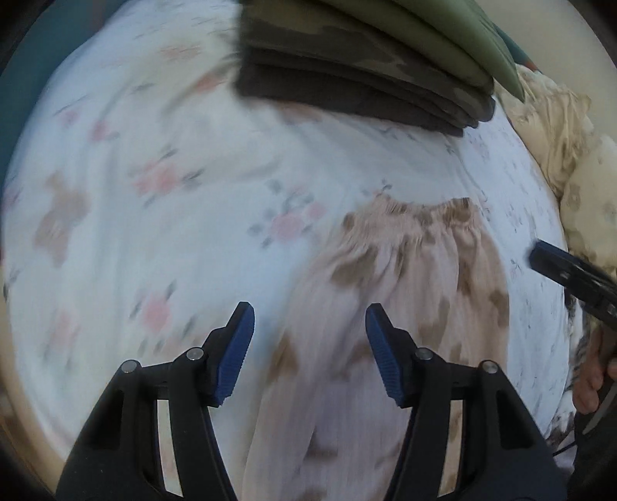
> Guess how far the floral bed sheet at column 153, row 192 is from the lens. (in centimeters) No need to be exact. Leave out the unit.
13
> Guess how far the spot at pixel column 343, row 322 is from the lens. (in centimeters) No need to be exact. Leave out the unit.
14
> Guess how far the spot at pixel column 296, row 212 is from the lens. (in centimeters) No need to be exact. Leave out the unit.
16
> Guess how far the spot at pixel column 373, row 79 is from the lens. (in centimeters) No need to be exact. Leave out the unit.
15
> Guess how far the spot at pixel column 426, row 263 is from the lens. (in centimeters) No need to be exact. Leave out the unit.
17
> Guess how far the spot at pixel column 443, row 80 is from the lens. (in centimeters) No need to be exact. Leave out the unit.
14
